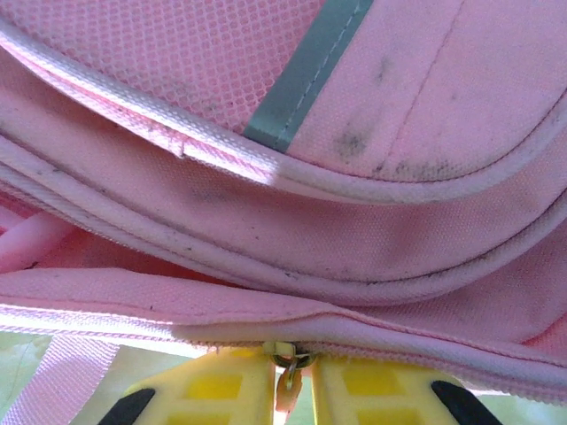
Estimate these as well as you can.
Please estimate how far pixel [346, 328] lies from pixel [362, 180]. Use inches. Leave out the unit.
1.2
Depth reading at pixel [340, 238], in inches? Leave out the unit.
3.3
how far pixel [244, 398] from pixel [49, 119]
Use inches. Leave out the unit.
2.8
